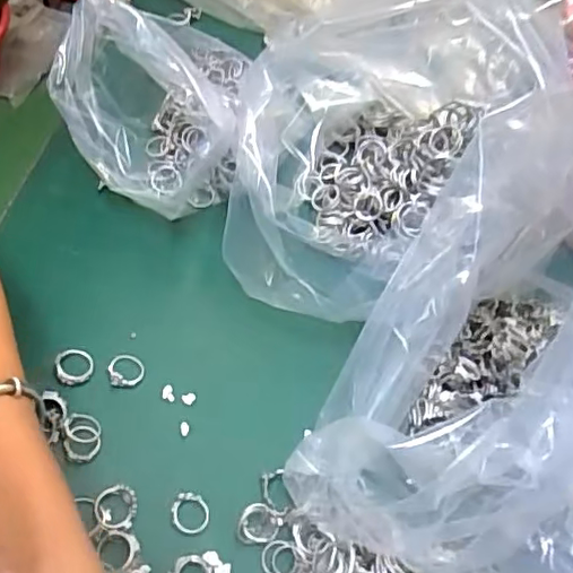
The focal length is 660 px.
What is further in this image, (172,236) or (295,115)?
(295,115)

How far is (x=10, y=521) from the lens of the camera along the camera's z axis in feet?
0.745

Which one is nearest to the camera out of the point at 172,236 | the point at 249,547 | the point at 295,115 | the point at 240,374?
the point at 249,547

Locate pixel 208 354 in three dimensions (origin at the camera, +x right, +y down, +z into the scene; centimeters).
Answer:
(-5.0, 4.1, 40.1)

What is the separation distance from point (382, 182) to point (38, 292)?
248 millimetres

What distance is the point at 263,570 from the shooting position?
0.342 m

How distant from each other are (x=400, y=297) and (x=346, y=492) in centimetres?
10.7

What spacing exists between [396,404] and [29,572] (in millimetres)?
218

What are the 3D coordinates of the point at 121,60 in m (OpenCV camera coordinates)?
(-0.129, -0.177, 0.492)

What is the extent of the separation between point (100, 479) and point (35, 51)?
1.408m

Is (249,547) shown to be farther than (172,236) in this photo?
No

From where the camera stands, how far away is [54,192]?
0.444 metres

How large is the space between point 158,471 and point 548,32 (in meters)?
0.481

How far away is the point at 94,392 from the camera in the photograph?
1.223 feet

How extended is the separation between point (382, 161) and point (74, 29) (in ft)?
0.790

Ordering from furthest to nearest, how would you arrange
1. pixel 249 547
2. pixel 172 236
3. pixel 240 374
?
pixel 172 236, pixel 240 374, pixel 249 547

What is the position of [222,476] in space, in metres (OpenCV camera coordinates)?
(-0.037, 0.105, 0.364)

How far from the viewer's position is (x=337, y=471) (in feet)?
1.174

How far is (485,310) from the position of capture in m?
0.438

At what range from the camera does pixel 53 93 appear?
0.430 m

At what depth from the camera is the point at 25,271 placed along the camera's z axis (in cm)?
41.5

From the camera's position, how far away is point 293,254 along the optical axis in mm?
447
